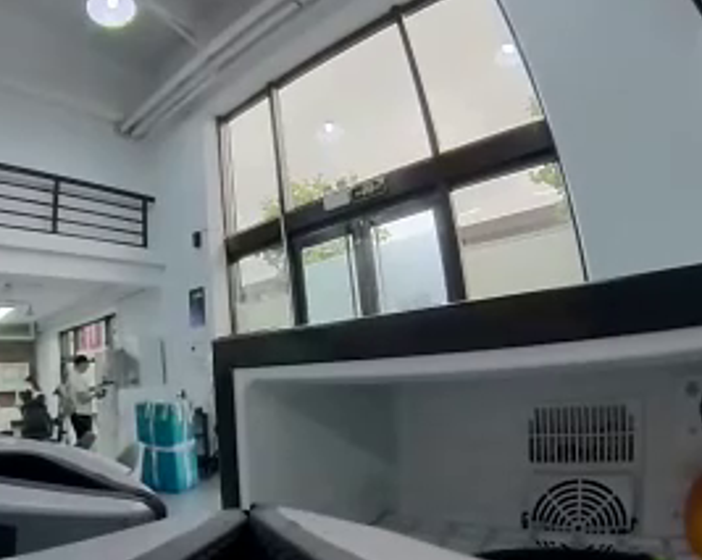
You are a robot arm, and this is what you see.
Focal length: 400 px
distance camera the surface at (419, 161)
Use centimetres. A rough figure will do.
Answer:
348
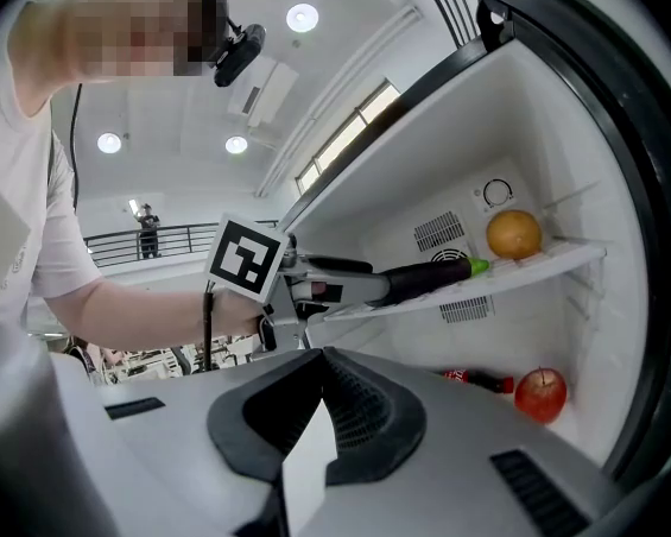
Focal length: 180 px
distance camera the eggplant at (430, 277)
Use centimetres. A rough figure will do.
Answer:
20
